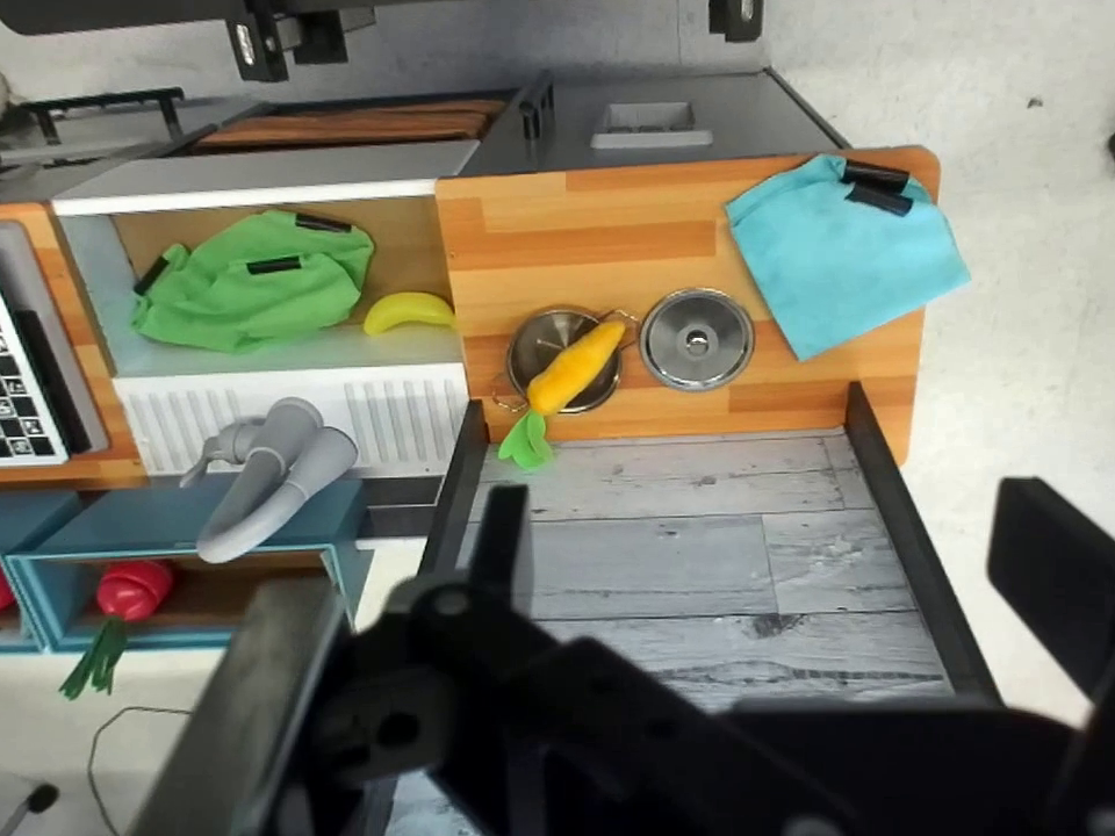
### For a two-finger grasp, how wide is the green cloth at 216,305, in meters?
0.113 m, roughly.

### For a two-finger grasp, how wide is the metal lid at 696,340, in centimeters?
I'd estimate 9.6 cm.

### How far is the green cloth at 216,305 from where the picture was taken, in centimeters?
I'd say 82.1 cm.

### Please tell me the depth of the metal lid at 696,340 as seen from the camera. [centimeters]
Roughly 72.4 cm from the viewpoint.

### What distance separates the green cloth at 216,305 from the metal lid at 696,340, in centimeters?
Somewhere around 46.5 cm.

